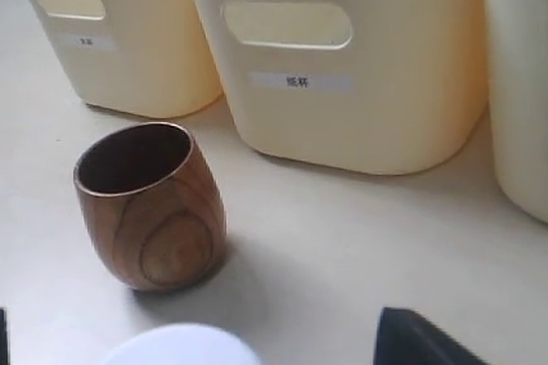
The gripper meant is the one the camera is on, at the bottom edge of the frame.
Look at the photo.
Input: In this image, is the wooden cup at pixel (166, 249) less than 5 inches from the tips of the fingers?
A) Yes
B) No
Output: B
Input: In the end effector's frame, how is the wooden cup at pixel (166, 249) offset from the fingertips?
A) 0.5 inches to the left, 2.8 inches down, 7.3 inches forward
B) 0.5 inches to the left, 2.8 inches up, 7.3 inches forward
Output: A
